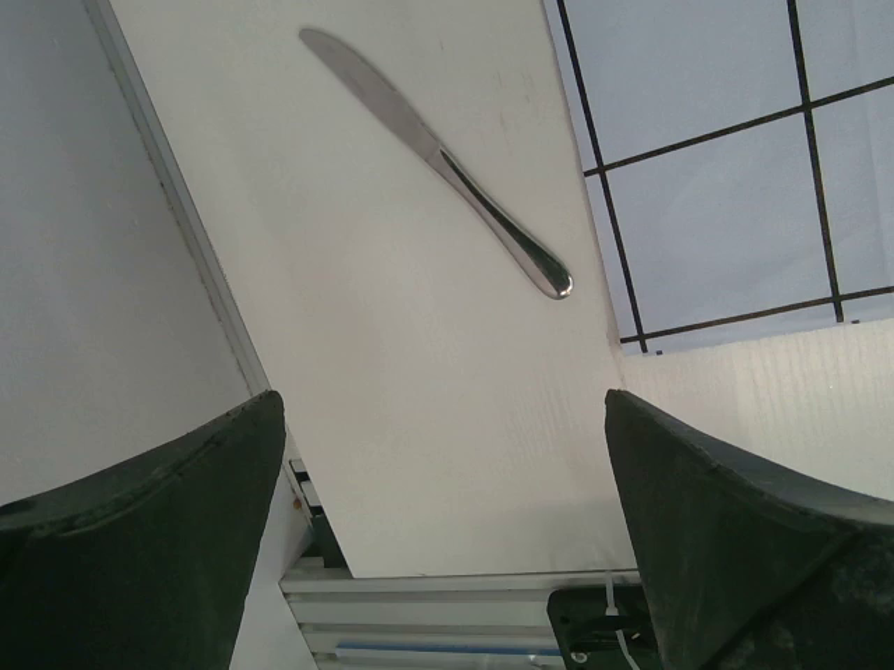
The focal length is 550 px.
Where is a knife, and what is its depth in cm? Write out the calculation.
Location: (358, 76)
Opposite edges: (314, 29), (567, 294)
Size in the image = √((567 - 314)² + (294 - 29)²) = 366 px
True size ≈ 18.6 cm
Distance = focal length · true size / size in the image = 550 · 18.6 / 366 = 28.0 cm
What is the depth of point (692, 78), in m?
0.228
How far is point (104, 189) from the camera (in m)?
0.358
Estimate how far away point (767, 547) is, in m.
0.074
